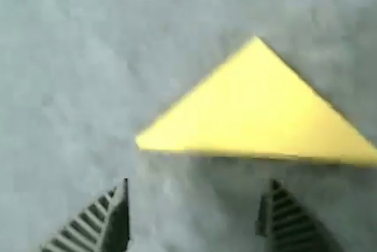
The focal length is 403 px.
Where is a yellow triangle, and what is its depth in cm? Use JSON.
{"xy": [263, 109], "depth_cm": 13.9}
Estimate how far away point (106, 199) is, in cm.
11.4
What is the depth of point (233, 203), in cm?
14.5
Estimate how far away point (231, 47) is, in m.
0.16
